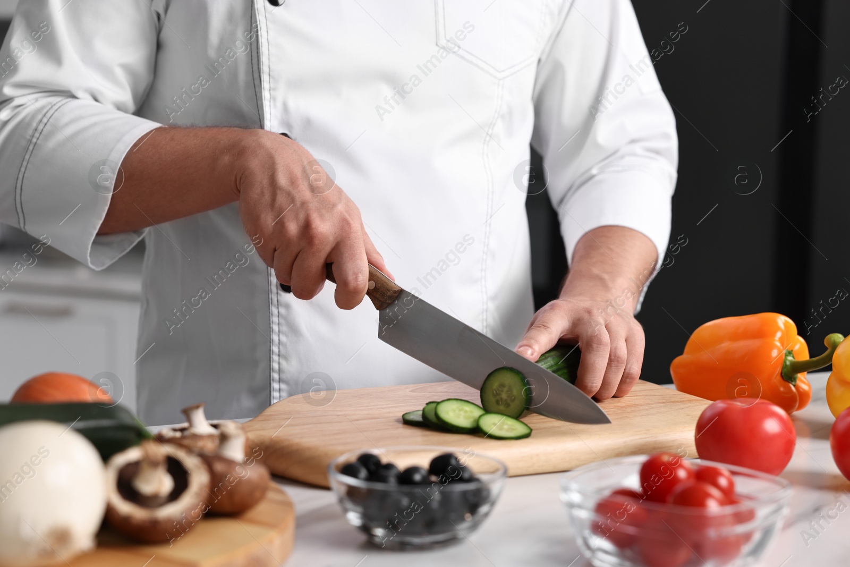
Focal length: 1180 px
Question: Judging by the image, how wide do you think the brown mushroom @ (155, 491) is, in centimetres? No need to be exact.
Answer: 6

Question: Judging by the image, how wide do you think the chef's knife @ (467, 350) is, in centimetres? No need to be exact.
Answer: 4

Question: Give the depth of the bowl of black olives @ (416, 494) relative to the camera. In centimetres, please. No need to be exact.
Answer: 71

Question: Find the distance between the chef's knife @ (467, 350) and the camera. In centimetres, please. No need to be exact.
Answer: 101

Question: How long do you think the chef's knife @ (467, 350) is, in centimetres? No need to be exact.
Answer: 30

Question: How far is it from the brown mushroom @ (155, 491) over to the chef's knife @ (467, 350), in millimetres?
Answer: 385

